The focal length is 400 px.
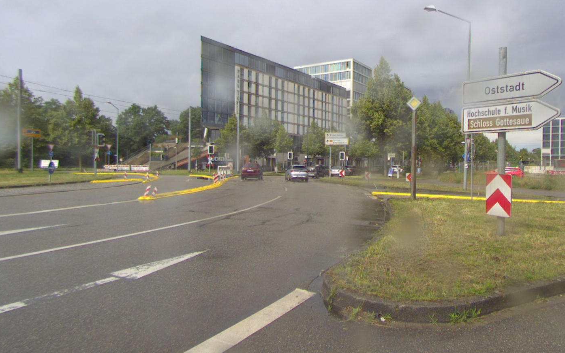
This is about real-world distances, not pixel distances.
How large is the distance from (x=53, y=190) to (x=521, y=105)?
16164 millimetres

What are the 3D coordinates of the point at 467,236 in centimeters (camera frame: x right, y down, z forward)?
(341, 105, 715)

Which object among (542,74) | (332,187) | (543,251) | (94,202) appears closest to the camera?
(543,251)

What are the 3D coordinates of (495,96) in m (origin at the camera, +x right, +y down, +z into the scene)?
(3.96, -1.42, 7.12)

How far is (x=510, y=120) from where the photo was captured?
6.86 metres

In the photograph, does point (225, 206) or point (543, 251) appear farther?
point (225, 206)

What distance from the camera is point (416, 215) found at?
9.38 m

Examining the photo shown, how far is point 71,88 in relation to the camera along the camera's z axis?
207 feet

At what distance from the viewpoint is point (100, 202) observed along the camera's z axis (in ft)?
40.2

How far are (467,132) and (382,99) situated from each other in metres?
41.6

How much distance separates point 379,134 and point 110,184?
39.0 m

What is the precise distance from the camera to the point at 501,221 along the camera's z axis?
287 inches

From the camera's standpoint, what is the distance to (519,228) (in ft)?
27.1

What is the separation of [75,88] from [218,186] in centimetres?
4690

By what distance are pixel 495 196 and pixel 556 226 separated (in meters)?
2.09

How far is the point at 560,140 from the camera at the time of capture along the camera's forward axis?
6.32 meters

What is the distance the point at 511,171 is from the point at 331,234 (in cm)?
2522

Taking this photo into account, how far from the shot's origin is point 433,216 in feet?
30.0

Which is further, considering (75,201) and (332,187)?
(332,187)

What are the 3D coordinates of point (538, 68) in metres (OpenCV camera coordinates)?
(4.47, -1.81, 6.63)

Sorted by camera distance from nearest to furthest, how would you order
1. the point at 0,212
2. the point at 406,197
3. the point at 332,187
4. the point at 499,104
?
the point at 499,104 → the point at 0,212 → the point at 406,197 → the point at 332,187

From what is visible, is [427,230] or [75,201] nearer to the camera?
[427,230]

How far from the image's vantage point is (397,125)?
1838 inches
